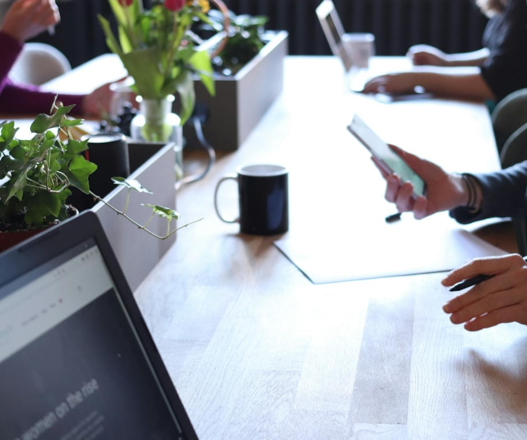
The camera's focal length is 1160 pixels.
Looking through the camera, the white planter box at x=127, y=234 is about 5 feet away.
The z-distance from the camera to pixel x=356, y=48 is 10 feet.
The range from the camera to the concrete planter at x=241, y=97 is 7 feet.
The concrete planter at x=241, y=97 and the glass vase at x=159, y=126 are 1 foot apart.
